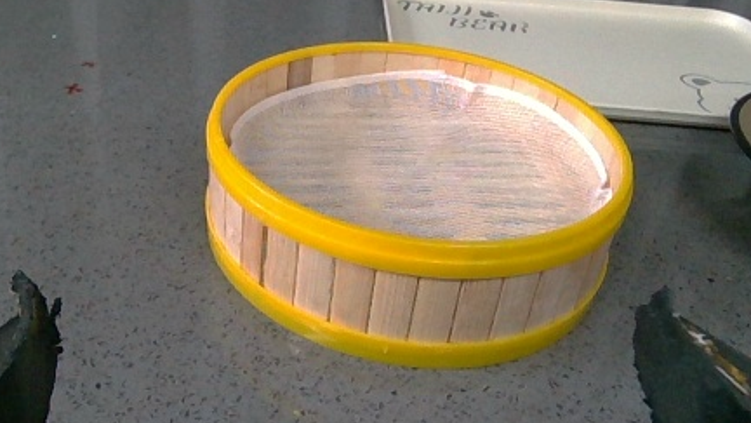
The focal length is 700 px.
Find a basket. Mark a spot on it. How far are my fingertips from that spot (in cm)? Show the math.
Where the fingertips would meet: at (337, 329), depth ≈ 10.2 cm
Basket: at (419, 251), depth ≈ 27.3 cm
Forward = object depth - fingertip depth = 27.3 - 10.2 = 17.1 cm
Right of the fingertips ≈ 4.7 cm
Down from the fingertips ≈ 0.5 cm
Total distance = sqrt(forward^2 + right^2 + down^2) = sqrt(17.1^2 + 4.7^2 + 0.5^2) = 17.7 cm
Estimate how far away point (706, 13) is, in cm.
73.1
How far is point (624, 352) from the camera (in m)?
0.320
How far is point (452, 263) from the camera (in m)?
0.274
